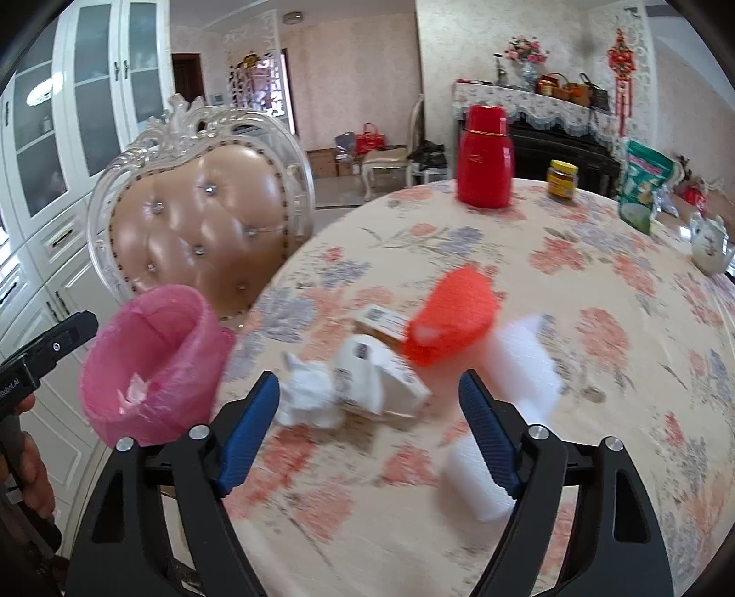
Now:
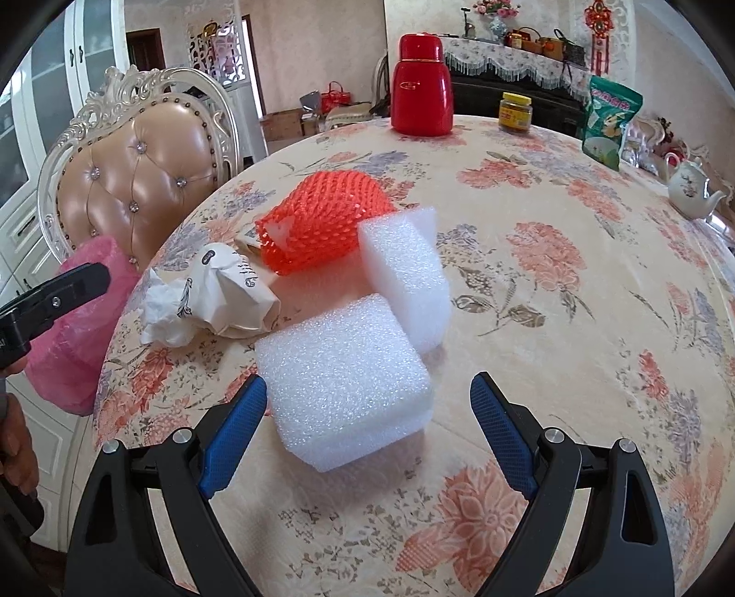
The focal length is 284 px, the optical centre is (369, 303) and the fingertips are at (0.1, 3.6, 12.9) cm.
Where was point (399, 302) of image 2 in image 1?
[522, 393]
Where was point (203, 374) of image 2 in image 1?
[355, 453]
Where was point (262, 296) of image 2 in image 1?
[419, 391]
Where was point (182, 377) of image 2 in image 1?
[331, 456]
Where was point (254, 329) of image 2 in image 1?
[408, 416]
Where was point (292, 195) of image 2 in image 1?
[434, 298]
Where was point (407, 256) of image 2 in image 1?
[533, 362]
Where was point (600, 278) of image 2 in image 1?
[640, 357]
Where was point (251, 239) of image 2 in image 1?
[373, 322]
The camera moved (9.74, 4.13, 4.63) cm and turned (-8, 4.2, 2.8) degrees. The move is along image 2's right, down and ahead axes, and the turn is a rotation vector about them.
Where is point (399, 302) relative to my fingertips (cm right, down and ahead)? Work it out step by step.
Same point in image 1: (522, 393)
Lens distortion: too large to triangulate
Depth ≈ 15.2 cm
Right of the camera = (x − centre x) × depth ÷ focal length = (399 − 369) × 15.2 ÷ 284 = 1.6 cm
Down from the camera = (y − centre y) × depth ÷ focal length = (302 − 303) × 15.2 ÷ 284 = -0.1 cm
Offset = (right, down, depth) − fingertips = (1.6, -0.1, 15.2) − (0.1, 3.6, 12.9) = (1.5, -3.7, 2.3) cm
Would the fingertips close on that exact spot? no
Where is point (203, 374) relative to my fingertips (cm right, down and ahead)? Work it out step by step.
Same point in image 1: (355, 453)
Lens distortion: too large to triangulate
Depth ≈ 17.3 cm
Right of the camera ≈ -11.9 cm
Down from the camera ≈ 5.1 cm
Offset = (right, down, depth) − fingertips = (-11.9, 5.1, 17.3) − (0.1, 3.6, 12.9) = (-12.0, 1.5, 4.4) cm
Would the fingertips close on that exact spot? no
